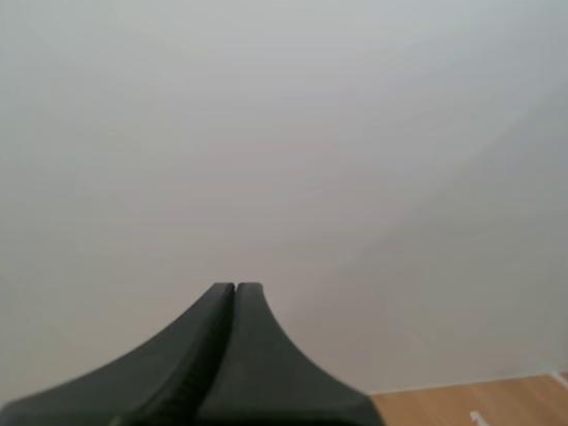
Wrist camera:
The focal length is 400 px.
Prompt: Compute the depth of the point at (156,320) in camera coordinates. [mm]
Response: 539mm

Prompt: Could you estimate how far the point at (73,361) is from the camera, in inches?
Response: 21.2in

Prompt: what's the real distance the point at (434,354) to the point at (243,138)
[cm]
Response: 42.1cm

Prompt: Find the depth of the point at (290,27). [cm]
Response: 46.7cm

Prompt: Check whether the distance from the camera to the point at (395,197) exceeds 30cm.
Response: yes

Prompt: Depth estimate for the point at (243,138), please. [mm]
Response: 493mm

